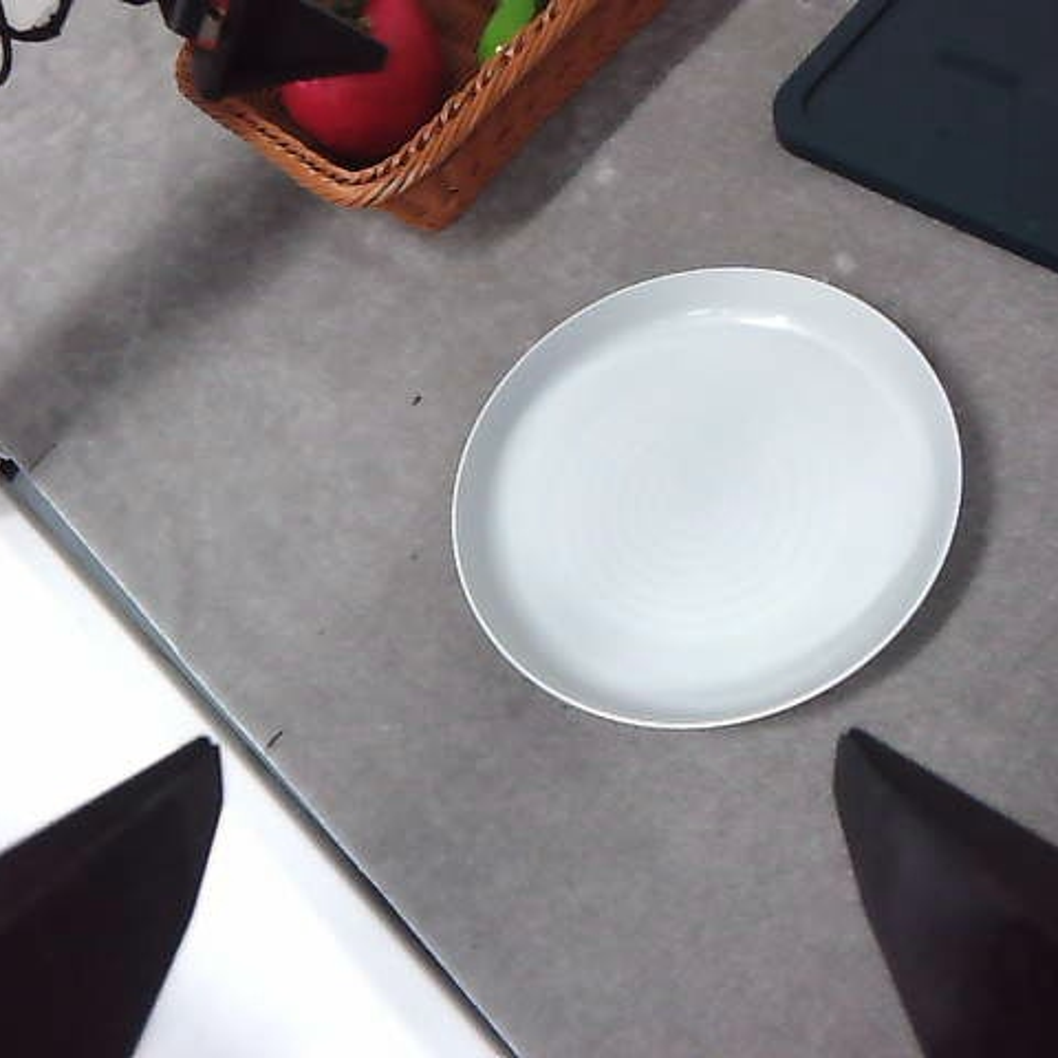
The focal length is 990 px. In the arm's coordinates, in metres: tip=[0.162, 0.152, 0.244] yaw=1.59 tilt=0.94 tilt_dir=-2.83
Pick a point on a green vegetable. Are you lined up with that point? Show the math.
Green vegetable: at (490, 45)
Where the gripper would land if lowered straight down: (794, 957)
Error right in the picture ≈ -0.083 m
Error up in the picture ≈ 0.387 m
Picture right, in the arm's axes = (cos(yaw), sin(yaw)) = (cos(1.59), sin(1.59)) = (-0.019, 1.000)
Picture up, in the arm's axes = (-sin(yaw), cos(yaw)) = (-1.000, -0.019)
Move = error right × picture right + error up × picture up = -0.083 × (-0.019, 1.000) + 0.387 × (-1.000, -0.019) = (-0.385, -0.090) m
Target = tip + move = (0.162, 0.152) + (-0.385, -0.090) = (-0.223, 0.062) m
Length of the move = √((-0.385)² + (-0.090)²) = 0.395 m
Lined up (within 0.02 m)? 0.395 ≥ 0.02, so no
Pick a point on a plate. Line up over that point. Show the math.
Plate: at (710, 486)
Where the gripper would land if lowered straight down: (794, 957)
Error right in the picture ≈ -0.009 m
Error up in the picture ≈ 0.162 m
Picture right, in the arm's axes = (cos(yaw), sin(yaw)) = (cos(1.59), sin(1.59)) = (-0.019, 1.000)
Picture up, in the arm's axes = (-sin(yaw), cos(yaw)) = (-1.000, -0.019)
Move = error right × picture right + error up × picture up = -0.009 × (-0.019, 1.000) + 0.162 × (-1.000, -0.019) = (-0.162, -0.012) m
Target = tip + move = (0.162, 0.152) + (-0.162, -0.012) = (0.000, 0.140) m
Length of the move = √((-0.162)² + (-0.012)²) = 0.162 m
Already lined up (within 0.02 m)? 0.162 ≥ 0.02, so no
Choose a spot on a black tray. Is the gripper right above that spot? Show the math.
Black tray: at (1048, 126)
Where the gripper would land if lowered straight down: (794, 957)
Error right in the picture ≈ 0.135 m
Error up in the picture ≈ 0.290 m
Picture right, in the arm's axes = (cos(yaw), sin(yaw)) = (cos(1.59), sin(1.59)) = (-0.019, 1.000)
Picture up, in the arm's axes = (-sin(yaw), cos(yaw)) = (-1.000, -0.019)
Move = error right × picture right + error up × picture up = 0.135 × (-0.019, 1.000) + 0.290 × (-1.000, -0.019) = (-0.293, 0.129) m
Target = tip + move = (0.162, 0.152) + (-0.293, 0.129) = (-0.131, 0.281) m
Length of the move = √((-0.293)² + 0.129²) = 0.320 m
Lined up (within 0.02 m)? 0.320 ≥ 0.02, so no
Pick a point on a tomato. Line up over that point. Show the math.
Tomato: at (362, 115)
Where the gripper would land if lowered straight down: (794, 957)
Error right in the picture ≈ -0.140 m
Error up in the picture ≈ 0.352 m
Picture right, in the arm's axes = (cos(yaw), sin(yaw)) = (cos(1.59), sin(1.59)) = (-0.019, 1.000)
Picture up, in the arm's axes = (-sin(yaw), cos(yaw)) = (-1.000, -0.019)
Move = error right × picture right + error up × picture up = -0.140 × (-0.019, 1.000) + 0.352 × (-1.000, -0.019) = (-0.349, -0.147) m
Target = tip + move = (0.162, 0.152) + (-0.349, -0.147) = (-0.187, 0.005) m
Length of the move = √((-0.349)² + (-0.147)²) = 0.379 m
Already lined up (within 0.02 m)? 0.379 ≥ 0.02, so no
